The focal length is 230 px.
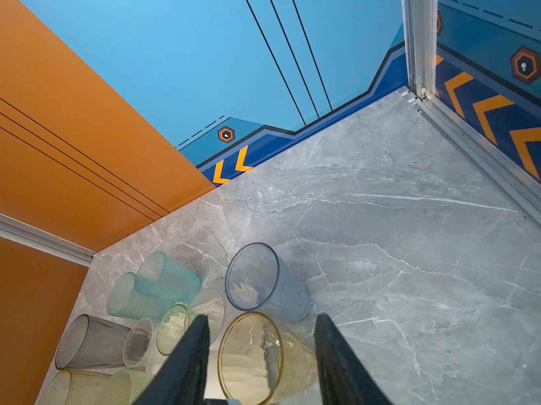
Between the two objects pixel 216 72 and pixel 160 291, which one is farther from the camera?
pixel 216 72

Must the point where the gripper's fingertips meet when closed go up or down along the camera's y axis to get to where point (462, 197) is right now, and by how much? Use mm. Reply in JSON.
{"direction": "up", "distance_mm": 55}

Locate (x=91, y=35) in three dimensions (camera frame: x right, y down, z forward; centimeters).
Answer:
(-33.0, -28.9, 40.3)

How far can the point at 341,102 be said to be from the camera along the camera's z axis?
56.4 centimetres

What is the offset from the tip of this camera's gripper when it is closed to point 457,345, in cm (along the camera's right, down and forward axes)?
(22.3, 11.0, 18.3)

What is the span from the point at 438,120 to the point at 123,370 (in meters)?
0.701

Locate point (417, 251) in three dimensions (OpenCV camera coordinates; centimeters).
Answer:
(21.8, 6.7, 34.6)

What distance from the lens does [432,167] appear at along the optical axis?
0.397 m

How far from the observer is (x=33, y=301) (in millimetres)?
704

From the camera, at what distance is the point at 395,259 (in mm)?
356

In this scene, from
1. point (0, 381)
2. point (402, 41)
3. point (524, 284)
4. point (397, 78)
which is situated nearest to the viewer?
point (524, 284)

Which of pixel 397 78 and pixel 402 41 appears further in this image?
pixel 397 78

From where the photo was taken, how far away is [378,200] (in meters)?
0.414

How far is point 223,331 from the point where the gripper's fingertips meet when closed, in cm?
39.0

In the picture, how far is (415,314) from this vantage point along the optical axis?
312mm

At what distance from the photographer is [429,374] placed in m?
0.279

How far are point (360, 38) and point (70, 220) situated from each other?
0.975m

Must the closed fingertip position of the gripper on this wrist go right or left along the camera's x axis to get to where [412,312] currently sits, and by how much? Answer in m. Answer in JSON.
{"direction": "right", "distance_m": 0.194}

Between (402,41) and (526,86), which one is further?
(402,41)

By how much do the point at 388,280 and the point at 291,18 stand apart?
0.465 meters

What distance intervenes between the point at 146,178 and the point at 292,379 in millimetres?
615

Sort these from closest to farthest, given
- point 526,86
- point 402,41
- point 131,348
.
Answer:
1. point 526,86
2. point 131,348
3. point 402,41

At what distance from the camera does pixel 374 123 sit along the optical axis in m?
0.509

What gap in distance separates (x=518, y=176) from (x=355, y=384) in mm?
486

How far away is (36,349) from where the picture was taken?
2.182 ft

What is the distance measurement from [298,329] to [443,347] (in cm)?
18.9

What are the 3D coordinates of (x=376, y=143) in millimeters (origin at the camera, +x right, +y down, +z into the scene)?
(220, -115, 478)
